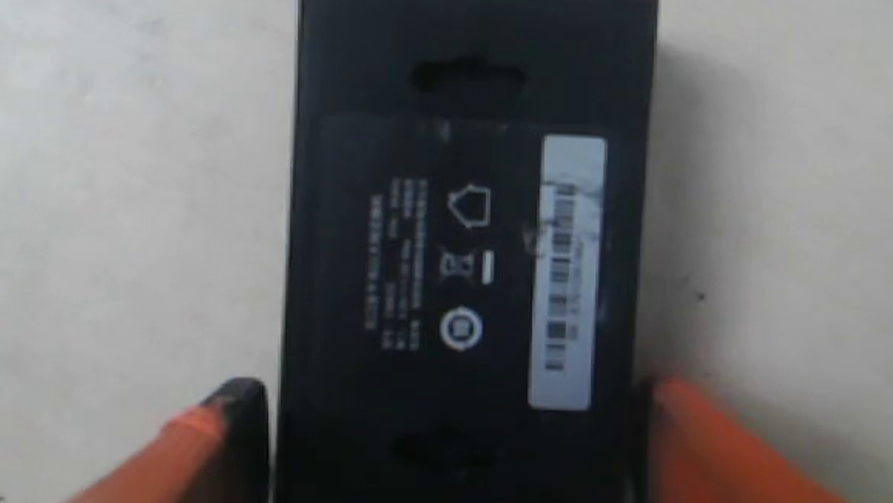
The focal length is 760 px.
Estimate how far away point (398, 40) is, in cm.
10.9
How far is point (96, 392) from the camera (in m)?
0.135
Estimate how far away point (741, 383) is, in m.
0.134
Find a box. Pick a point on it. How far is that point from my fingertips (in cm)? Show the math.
Where the fingertips would meet: pixel (459, 432), depth: about 12.0 cm
Box: pixel (471, 131), depth: about 10.9 cm
Forward = object depth - fingertip depth = 10.9 - 12.0 = -1.1 cm
Right of the fingertips: about 0.2 cm
Down from the fingertips: about -4.6 cm
Distance = sqrt(forward^2 + right^2 + down^2) = sqrt((-1.1)^2 + 0.2^2 + (-4.6)^2) = 4.7 cm
